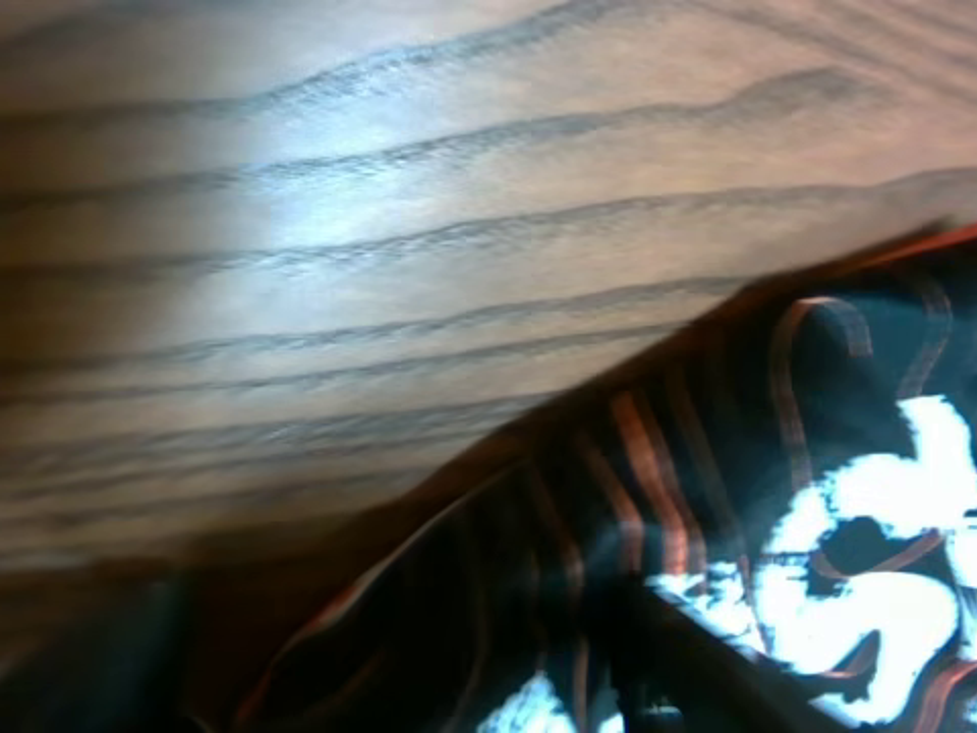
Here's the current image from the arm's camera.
In the plane normal to the approach direction, the tool must move to align with the fabric located at (x=800, y=479) by 6.2 cm to the right and 1.2 cm up.
Seen from the camera, the fabric located at (x=800, y=479) lies at a depth of 10.1 cm.
